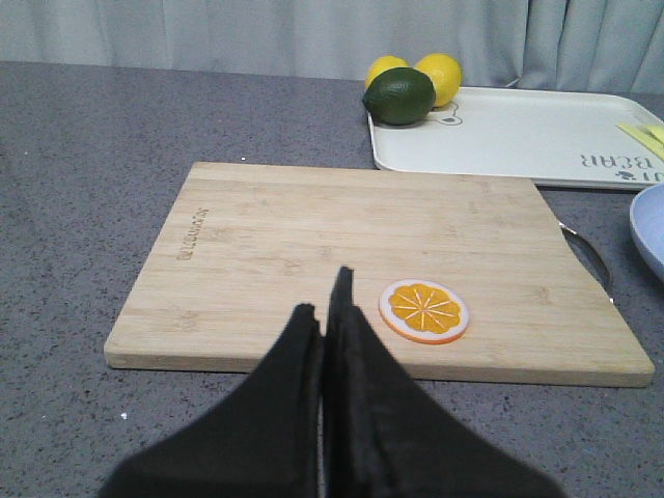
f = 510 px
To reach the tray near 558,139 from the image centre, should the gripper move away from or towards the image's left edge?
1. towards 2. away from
2
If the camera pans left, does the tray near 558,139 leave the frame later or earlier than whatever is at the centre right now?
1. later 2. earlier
2
